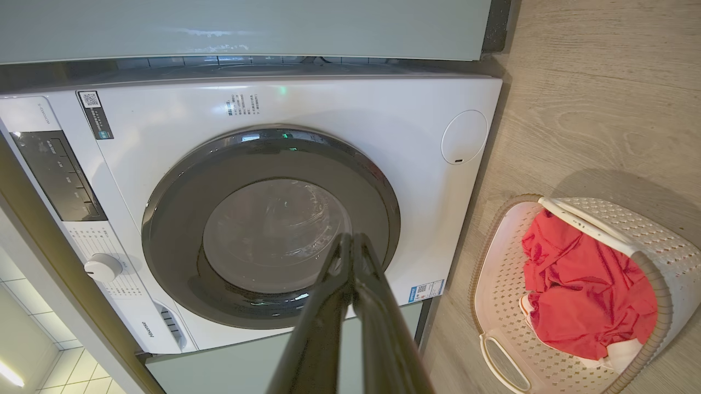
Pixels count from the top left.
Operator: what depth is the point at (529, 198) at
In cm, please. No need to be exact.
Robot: It's 35 cm away.
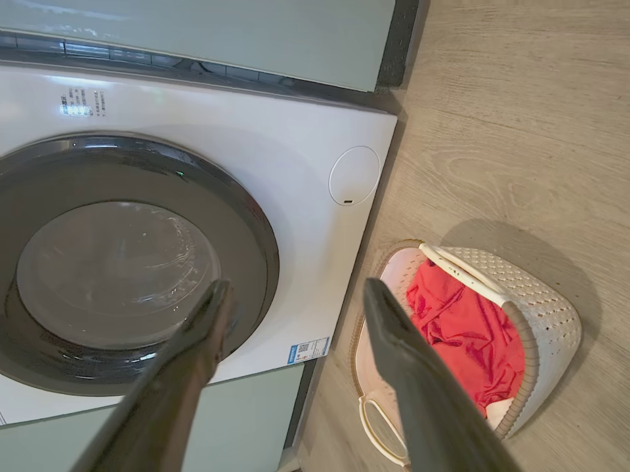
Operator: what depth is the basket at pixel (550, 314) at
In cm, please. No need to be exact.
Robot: It's 33 cm away.
